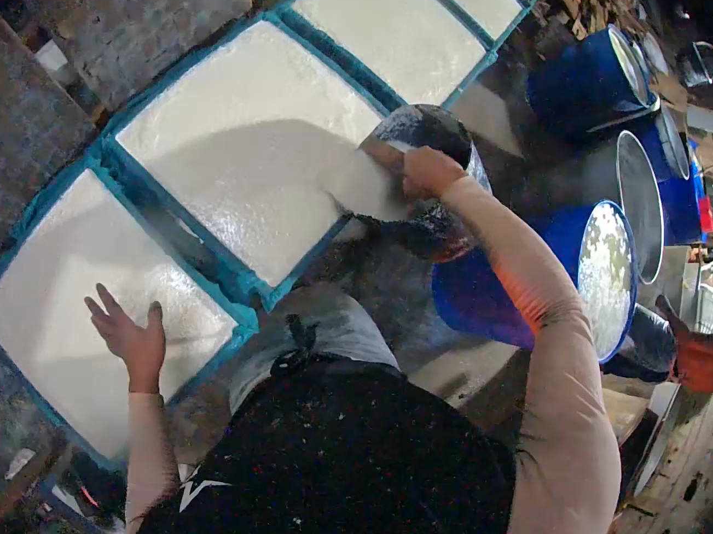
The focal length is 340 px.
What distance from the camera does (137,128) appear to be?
542mm

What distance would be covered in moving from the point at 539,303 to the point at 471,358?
1421mm

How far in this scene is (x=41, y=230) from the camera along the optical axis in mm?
458

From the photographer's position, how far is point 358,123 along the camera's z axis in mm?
717

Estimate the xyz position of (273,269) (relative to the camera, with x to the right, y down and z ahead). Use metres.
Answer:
(-0.165, 0.006, 0.654)

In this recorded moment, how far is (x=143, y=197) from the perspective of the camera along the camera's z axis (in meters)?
0.557

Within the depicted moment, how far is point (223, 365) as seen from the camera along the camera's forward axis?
610 mm

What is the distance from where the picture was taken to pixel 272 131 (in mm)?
656

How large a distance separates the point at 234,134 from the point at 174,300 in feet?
1.210

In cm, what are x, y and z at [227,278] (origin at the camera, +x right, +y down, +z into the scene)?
(-25.3, 2.4, 62.7)

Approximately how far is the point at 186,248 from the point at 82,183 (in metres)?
0.277

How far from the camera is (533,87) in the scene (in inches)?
77.71

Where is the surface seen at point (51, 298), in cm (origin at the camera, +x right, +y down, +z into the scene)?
(-63.0, 7.9, 48.4)

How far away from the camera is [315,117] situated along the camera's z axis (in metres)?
0.687

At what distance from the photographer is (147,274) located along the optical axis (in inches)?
22.22
